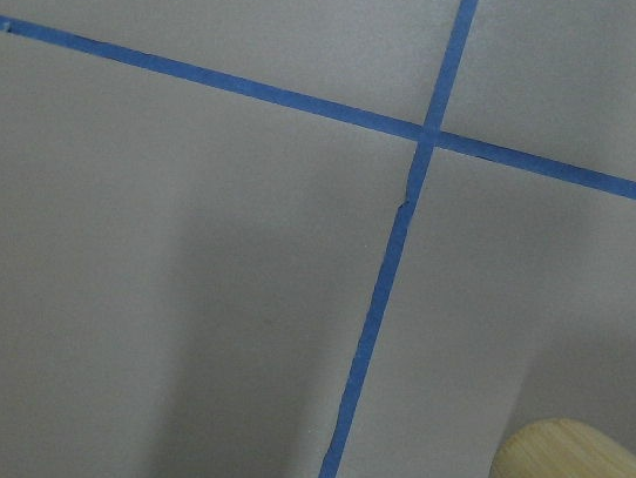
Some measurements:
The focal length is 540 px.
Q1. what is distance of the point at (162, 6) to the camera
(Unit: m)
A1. 0.354 m.

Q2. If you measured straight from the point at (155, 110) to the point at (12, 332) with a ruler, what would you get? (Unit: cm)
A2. 17.2 cm.

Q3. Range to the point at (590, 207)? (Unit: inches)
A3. 12.6 in.

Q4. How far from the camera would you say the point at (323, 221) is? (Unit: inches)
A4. 13.2 in.

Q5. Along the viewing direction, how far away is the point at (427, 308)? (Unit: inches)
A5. 12.9 in.

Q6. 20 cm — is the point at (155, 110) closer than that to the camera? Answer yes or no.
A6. No.

